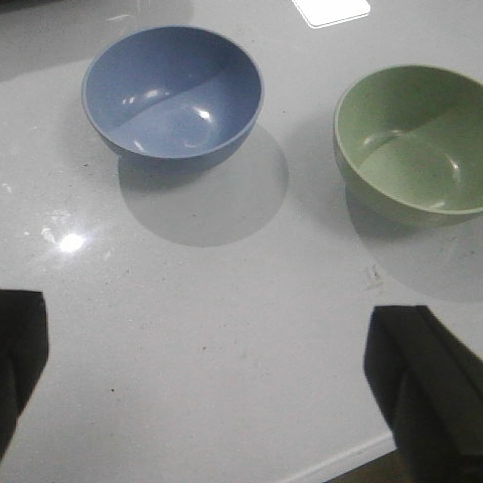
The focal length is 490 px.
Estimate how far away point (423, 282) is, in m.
0.351
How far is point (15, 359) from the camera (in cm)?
8.8
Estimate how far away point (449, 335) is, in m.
0.093
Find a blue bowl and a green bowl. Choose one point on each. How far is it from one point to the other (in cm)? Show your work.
Blue bowl: at (173, 93), depth ≈ 42.8 cm
Green bowl: at (433, 150), depth ≈ 40.2 cm
Offset across the image ≈ 21.9 cm
Depth offset = 42.8 − 40.2 = 2.6 cm
Total distance = √(offset across the image² + depth offset²) = √(21.9² + 2.6²) = 22.1 cm
